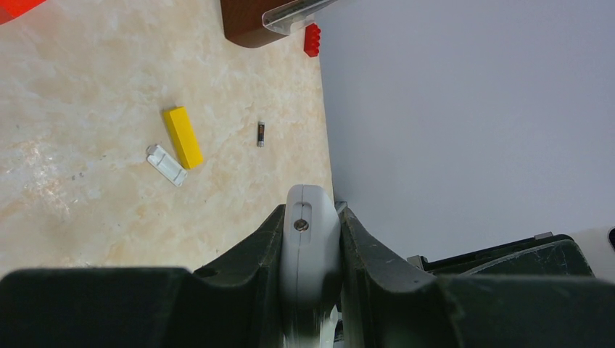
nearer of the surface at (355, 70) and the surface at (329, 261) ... the surface at (329, 261)
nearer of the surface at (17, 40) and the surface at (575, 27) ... the surface at (17, 40)
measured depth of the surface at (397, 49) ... 28 inches
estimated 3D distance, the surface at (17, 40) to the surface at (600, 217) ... 37 inches
